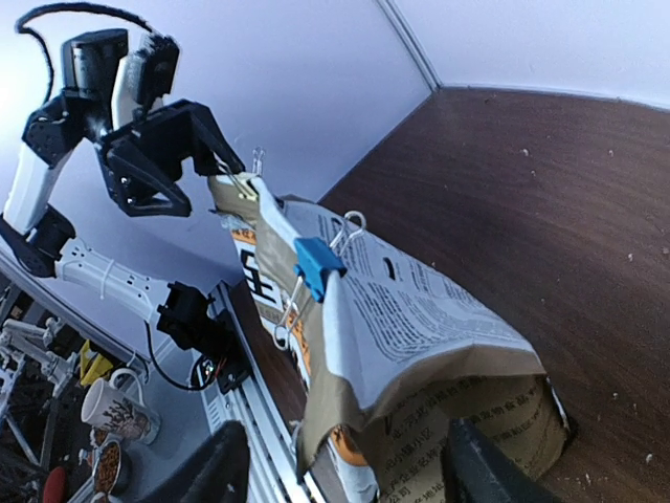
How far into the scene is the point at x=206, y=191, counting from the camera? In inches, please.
Looks like 27.7 in.
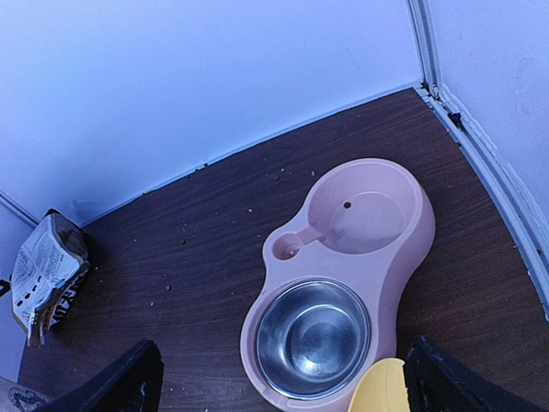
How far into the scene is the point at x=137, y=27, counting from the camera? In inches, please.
Looks like 15.5 in.
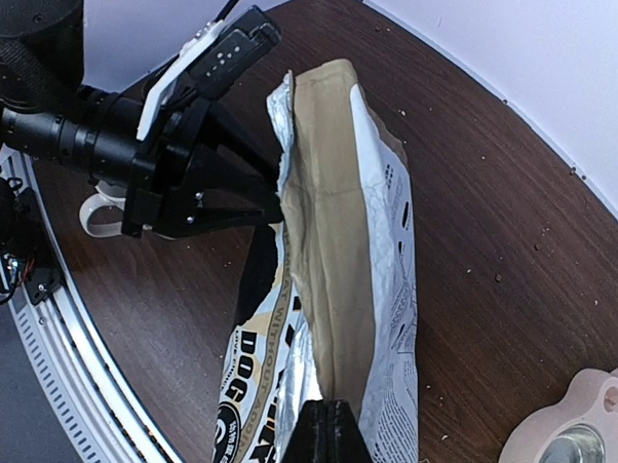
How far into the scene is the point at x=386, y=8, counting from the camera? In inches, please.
Looks like 23.6 in.
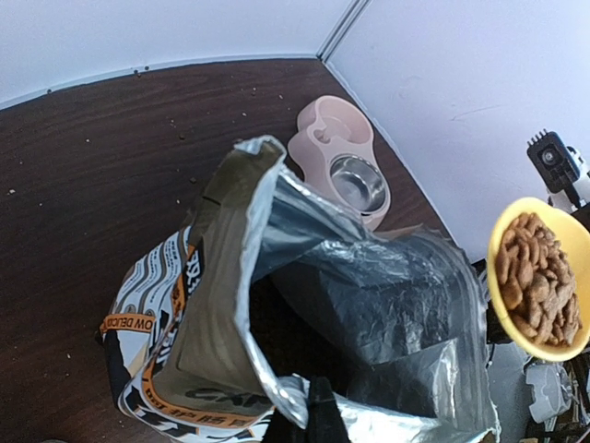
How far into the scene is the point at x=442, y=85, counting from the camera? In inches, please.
Looks like 24.0 in.
